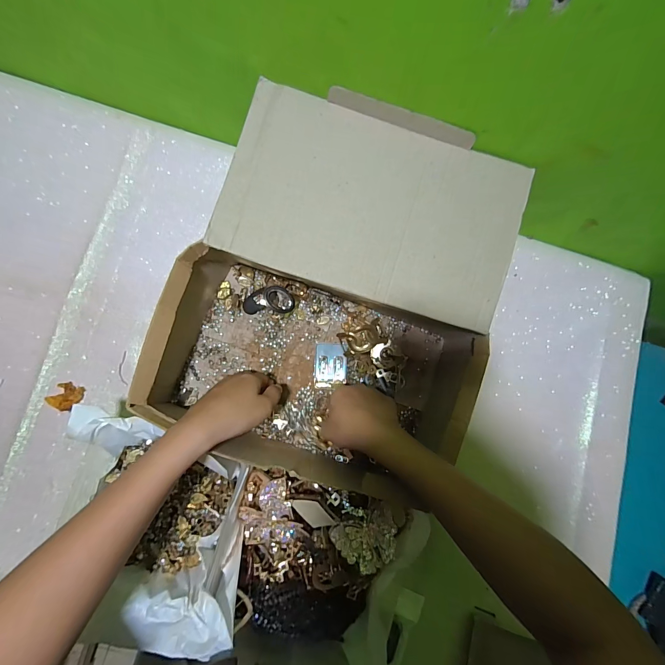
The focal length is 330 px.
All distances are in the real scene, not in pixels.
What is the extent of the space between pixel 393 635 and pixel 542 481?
0.273 m

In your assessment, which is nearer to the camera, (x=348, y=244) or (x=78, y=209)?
(x=348, y=244)

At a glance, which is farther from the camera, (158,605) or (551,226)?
(551,226)

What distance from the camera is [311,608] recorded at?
366mm

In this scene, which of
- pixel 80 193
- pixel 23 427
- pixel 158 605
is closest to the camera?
pixel 158 605

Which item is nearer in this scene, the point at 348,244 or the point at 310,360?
the point at 348,244

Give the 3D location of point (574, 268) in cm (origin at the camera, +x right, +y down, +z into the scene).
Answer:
(35.2, -9.4, 48.9)

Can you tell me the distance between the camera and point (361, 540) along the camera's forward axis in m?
0.365

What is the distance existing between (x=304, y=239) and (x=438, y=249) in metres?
0.146

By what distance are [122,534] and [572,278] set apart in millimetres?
604

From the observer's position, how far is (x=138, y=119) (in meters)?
0.465

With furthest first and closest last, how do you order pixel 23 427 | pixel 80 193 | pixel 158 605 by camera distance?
1. pixel 80 193
2. pixel 23 427
3. pixel 158 605

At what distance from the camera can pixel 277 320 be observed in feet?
1.474

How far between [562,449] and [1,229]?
79.7 centimetres

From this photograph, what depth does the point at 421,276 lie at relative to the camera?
0.362 metres

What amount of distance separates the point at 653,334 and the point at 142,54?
38.73 inches

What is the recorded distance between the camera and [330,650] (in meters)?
0.369

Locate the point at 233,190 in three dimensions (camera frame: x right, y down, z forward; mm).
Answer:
(-104, -149, 353)

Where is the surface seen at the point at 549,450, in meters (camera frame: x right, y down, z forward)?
(0.300, 0.162, 0.462)

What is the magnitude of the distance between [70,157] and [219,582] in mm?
568

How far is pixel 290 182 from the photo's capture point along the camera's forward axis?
0.363m

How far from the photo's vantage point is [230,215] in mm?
352

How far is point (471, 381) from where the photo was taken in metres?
0.360
